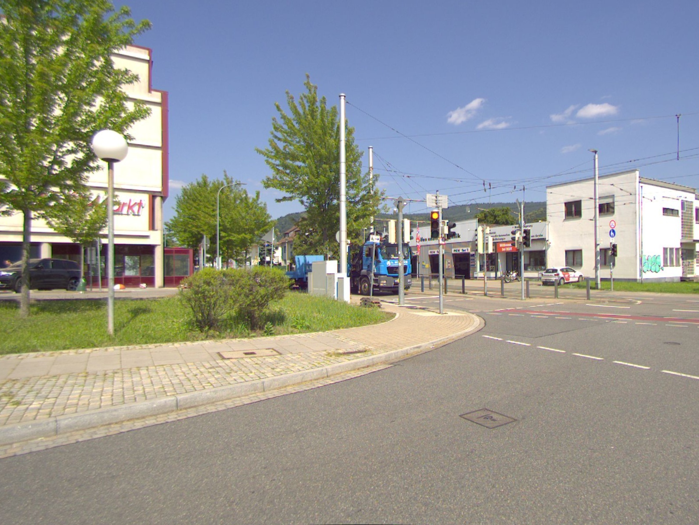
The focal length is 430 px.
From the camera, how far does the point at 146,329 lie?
8142 mm

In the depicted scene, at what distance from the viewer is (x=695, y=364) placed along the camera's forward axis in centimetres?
643

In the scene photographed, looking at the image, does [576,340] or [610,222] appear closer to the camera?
[576,340]

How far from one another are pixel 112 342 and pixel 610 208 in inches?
1688

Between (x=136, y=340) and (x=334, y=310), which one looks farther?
(x=334, y=310)

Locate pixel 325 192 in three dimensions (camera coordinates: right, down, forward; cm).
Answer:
(-128, -362, 2327)

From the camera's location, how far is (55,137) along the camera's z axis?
355 inches

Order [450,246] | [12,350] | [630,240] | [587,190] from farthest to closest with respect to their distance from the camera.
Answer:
[450,246], [587,190], [630,240], [12,350]

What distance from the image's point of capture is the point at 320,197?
2401 cm

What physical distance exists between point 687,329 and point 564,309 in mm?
4094

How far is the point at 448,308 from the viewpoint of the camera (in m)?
14.3

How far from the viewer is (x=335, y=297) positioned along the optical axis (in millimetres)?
13758

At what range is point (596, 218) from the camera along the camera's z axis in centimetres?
3640

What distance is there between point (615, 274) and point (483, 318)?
29599 millimetres

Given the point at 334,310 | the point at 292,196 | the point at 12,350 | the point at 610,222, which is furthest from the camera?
the point at 610,222

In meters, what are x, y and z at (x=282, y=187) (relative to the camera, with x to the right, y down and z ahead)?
(-3.75, -4.03, 24.11)

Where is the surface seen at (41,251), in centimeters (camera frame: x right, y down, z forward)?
(-2240, -79, 3211)

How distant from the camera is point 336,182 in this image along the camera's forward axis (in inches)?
987

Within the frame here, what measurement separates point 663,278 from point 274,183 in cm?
2896

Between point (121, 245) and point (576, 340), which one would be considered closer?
point (576, 340)

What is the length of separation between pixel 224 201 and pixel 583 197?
109 ft

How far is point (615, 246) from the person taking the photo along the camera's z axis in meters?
34.9

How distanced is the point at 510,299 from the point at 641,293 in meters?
9.83
